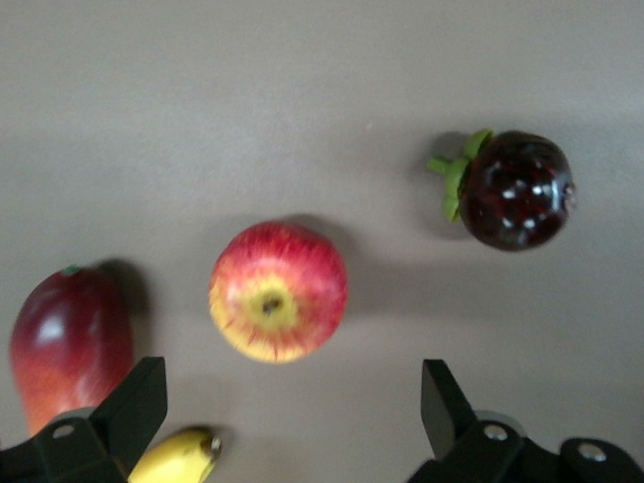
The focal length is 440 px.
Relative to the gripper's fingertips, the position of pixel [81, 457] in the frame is lower.
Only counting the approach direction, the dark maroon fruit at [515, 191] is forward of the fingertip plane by 5.0 cm.
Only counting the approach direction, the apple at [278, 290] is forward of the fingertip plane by 5.4 cm.
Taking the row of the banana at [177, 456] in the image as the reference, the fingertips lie above it.
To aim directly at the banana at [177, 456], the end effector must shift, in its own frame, down.
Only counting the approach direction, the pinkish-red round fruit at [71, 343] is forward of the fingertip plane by 7.5 cm.
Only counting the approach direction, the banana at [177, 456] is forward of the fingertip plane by 10.2 cm.
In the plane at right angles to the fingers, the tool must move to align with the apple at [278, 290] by 1.1 cm left and 2.2 cm up.
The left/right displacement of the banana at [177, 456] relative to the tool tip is 8.1 cm left.
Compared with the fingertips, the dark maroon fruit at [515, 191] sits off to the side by 10.4 cm right.
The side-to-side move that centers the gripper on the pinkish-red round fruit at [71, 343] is 12.9 cm left.
